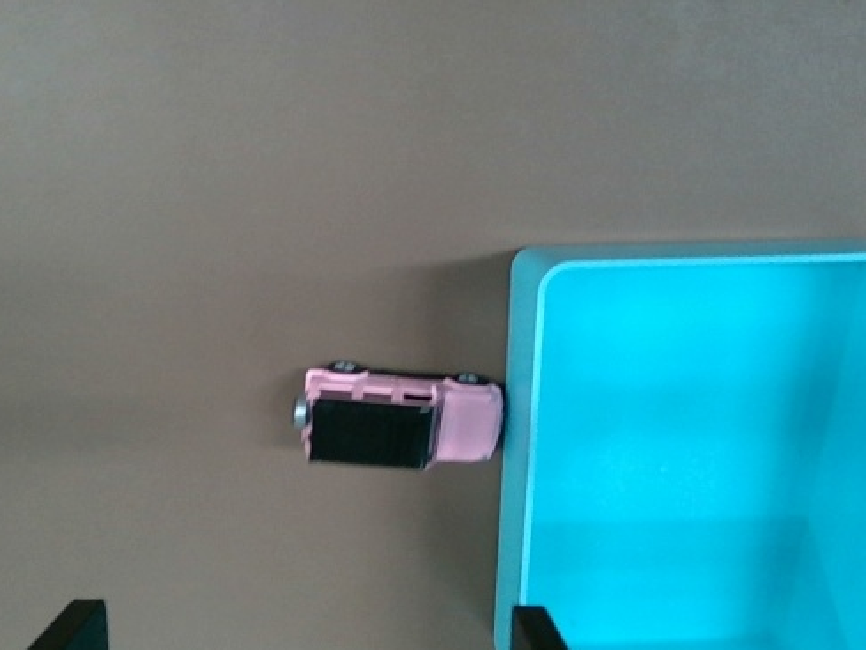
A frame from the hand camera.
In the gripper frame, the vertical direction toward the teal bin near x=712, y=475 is down.
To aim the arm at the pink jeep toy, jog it 14 mm right and 3 mm up.
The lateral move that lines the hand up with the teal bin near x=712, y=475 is 256 mm right.
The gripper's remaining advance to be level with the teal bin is 299 mm.
